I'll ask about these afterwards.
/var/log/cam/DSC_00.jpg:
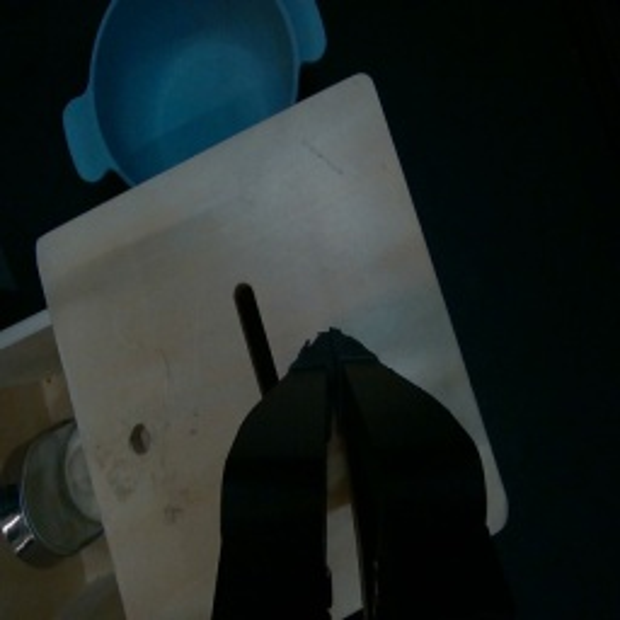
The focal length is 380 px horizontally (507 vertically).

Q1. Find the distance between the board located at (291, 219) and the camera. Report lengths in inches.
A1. 6.3 inches or so.

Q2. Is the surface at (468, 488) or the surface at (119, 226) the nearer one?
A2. That's the surface at (468, 488).

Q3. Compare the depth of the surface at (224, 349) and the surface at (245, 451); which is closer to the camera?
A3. Going with the surface at (245, 451).

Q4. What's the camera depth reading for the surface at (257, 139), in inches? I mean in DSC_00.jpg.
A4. It's roughly 6.4 inches from the lens.

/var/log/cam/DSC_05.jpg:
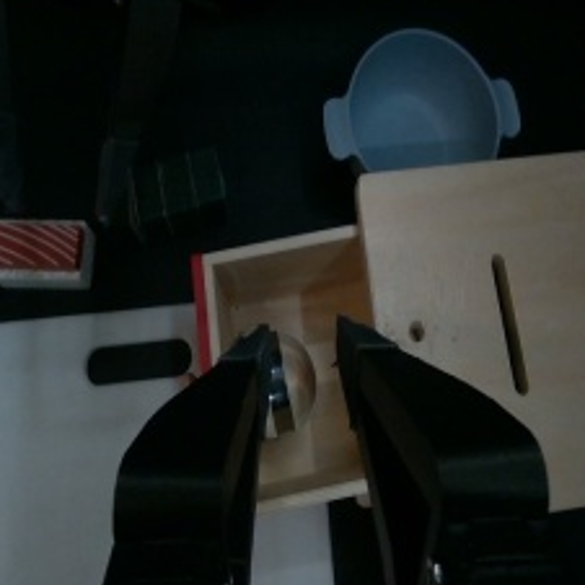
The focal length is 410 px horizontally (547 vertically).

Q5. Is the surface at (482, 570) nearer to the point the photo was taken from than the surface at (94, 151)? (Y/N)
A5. Y

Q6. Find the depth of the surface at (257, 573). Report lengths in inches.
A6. Estimated at 11.1 inches.

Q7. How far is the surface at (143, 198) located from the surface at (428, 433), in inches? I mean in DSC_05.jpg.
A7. Just about 10.9 inches.

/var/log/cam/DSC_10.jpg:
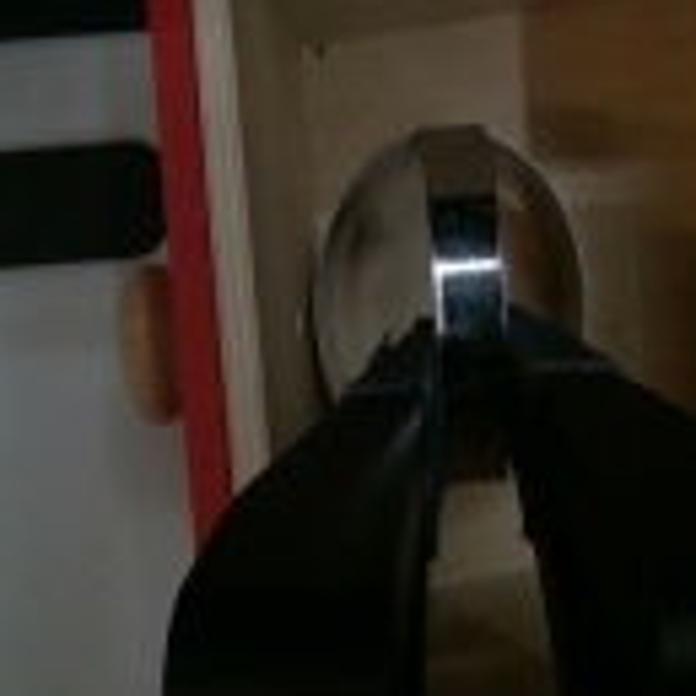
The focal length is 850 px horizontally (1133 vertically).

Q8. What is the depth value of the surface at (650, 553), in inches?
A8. Close to 3.0 inches.

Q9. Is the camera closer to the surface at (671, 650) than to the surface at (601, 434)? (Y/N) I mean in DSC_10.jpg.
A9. Y

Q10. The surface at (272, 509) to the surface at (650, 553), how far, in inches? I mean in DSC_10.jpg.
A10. I'd say 1.5 inches.

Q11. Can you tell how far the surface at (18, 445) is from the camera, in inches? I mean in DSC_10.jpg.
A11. Depth: 9.1 inches.

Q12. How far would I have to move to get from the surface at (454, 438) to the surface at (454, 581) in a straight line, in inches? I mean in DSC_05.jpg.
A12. About 0.7 inches.

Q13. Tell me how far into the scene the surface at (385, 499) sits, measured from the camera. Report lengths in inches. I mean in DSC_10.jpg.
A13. Depth: 3.5 inches.

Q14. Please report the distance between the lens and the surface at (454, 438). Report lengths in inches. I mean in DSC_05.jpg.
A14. It's roughly 3.0 inches from the lens.

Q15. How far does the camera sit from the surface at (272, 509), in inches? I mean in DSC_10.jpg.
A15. Somewhere near 3.5 inches.

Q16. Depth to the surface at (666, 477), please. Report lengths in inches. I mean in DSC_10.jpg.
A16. Maybe 3.4 inches.

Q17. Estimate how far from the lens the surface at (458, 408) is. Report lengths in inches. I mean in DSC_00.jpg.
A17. About 6.2 inches.

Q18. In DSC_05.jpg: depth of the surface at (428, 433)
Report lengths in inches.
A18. About 3.0 inches from the camera.

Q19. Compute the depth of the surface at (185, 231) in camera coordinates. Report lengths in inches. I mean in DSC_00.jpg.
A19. The camera is 6.3 inches from the surface at (185, 231).

